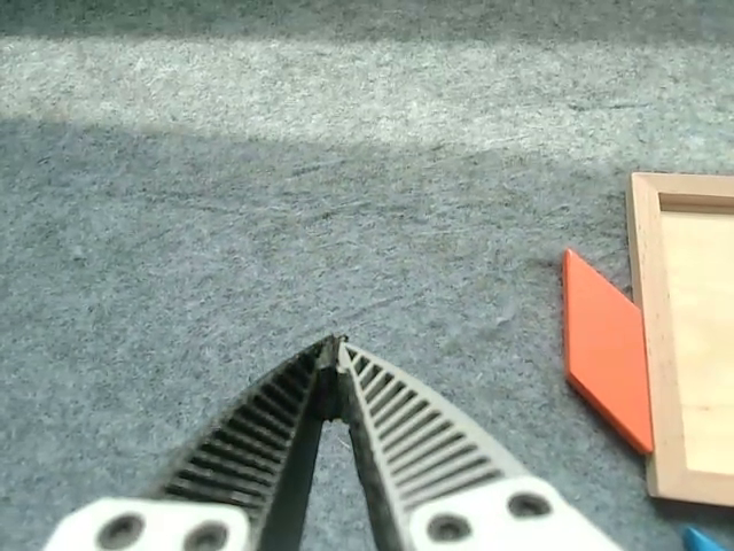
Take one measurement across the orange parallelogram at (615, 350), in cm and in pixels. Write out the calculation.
Physical size ≈ 2.6 cm
Opposite edges: (564, 354), (644, 348)
Size in pixels = √((644 − 564)² + (354 − 348)²) = 80 px
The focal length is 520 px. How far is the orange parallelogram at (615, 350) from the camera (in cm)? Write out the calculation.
Depth = focal length × physical size ÷ size in pixels = 520 × 2.6 ÷ 80 = 16.9 cm
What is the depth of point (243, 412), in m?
0.10
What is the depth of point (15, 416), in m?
0.20
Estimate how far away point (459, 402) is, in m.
0.18
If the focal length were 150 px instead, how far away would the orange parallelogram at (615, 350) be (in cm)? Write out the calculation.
Depth = focal length × physical size ÷ size in pixels = 150 × 2.6 ÷ 80 = 4.9 cm
